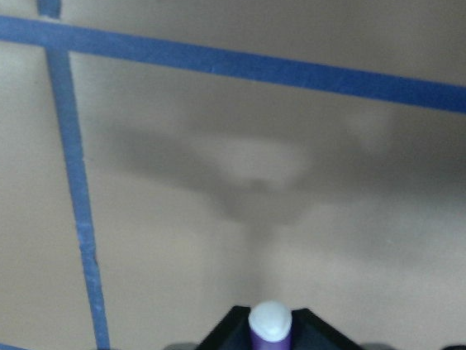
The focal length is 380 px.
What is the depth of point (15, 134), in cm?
18.1
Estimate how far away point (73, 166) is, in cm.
18.6
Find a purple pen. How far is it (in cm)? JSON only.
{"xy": [271, 318], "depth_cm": 13.2}
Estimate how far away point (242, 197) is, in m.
0.18
